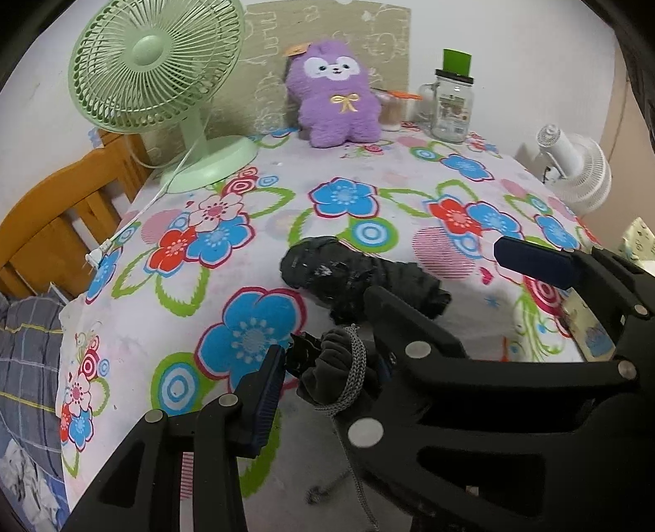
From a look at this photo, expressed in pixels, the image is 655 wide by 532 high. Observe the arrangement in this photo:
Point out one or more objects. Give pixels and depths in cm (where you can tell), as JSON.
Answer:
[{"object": "black roll", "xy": [359, 278], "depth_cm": 16.4}, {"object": "small dark grey pouch", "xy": [332, 372], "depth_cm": 9.8}, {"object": "purple plush", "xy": [336, 99], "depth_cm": 33.1}, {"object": "cloth", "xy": [409, 170], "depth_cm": 31.5}, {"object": "green fan", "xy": [159, 66]}, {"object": "glass jar", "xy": [451, 108]}]

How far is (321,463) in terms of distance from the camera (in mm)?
111

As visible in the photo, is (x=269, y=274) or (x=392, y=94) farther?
(x=392, y=94)

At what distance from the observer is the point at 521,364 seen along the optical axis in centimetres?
4.7

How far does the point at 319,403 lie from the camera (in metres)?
0.097

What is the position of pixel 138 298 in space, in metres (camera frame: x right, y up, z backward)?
(-0.176, -0.027, -0.191)

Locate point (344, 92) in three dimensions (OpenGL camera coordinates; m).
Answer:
(0.026, 0.268, -0.328)

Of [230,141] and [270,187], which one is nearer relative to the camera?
[270,187]

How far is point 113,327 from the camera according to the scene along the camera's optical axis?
17.0cm

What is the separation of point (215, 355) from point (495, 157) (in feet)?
1.718

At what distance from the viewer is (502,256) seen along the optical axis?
127mm

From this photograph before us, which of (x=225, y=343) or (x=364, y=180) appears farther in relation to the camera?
(x=364, y=180)

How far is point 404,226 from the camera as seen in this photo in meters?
0.236

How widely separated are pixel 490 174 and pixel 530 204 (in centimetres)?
8.1

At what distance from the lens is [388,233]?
9.05 inches

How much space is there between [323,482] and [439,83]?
0.540m

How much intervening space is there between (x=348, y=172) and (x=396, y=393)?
29.7 cm

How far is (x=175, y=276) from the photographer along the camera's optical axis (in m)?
0.207
